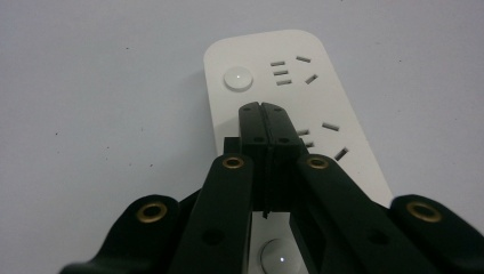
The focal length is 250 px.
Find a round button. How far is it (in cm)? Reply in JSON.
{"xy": [238, 77], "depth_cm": 12.5}
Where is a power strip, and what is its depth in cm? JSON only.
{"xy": [269, 66], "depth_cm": 13.0}
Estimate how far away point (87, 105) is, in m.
0.158
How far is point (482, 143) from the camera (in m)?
0.144
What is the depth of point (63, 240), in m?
0.122
